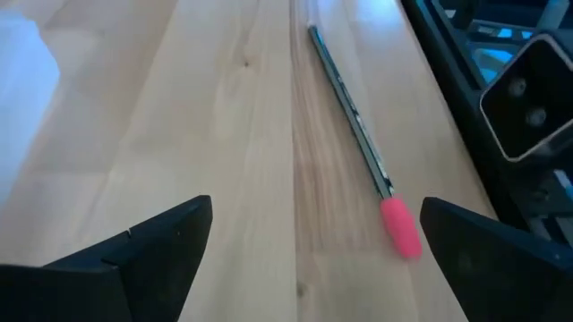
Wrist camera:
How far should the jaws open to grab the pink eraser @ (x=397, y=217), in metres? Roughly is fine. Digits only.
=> 0.01
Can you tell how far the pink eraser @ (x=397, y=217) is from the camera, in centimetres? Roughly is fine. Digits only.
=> 13
